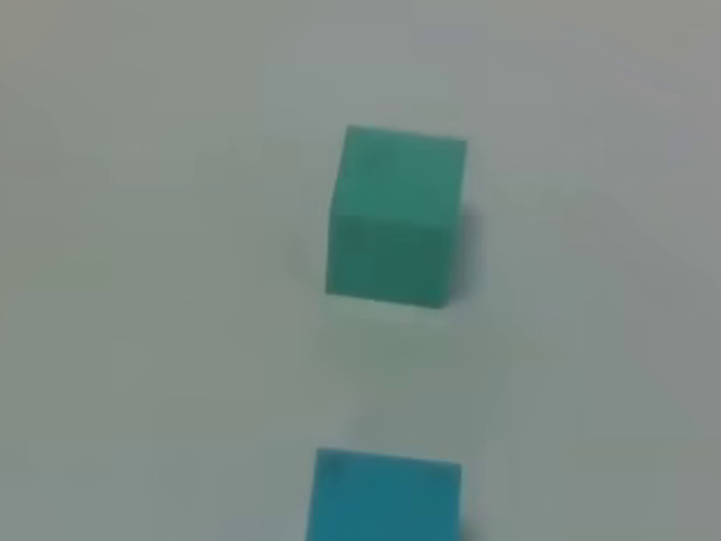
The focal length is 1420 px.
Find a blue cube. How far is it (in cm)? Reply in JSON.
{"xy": [385, 514], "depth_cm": 39.1}
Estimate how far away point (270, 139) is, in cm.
54.3
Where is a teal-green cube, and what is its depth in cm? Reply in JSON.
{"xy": [394, 214], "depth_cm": 46.4}
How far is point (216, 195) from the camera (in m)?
0.52
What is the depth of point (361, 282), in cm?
48.7
